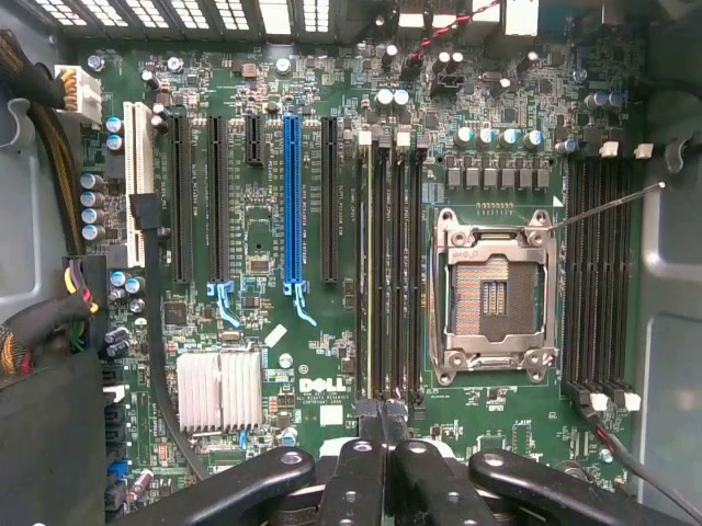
### Which is farther from the spot the photo was taken from, the point at (x=477, y=45) or the point at (x=92, y=460)? Return JSON.
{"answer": "point at (x=477, y=45)"}

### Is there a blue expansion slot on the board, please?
Yes, there is.

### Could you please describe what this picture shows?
A robot gripper with black fingers reaches in from the bottom edge over the inside of an open computer, where a green circuit board holds an uncovered processor socket, memory slots, expansion slots and a silver heatsink.

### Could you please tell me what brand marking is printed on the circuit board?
The word DELL is printed on it in white.

### What's the camera's distance to the motherboard at (x=263, y=236) in cm? Return JSON.
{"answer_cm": 24.3}

### how far is it the point at (x=23, y=103) to the motherboard at (x=263, y=236)
Answer in cm. Return JSON.
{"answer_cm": 12.3}

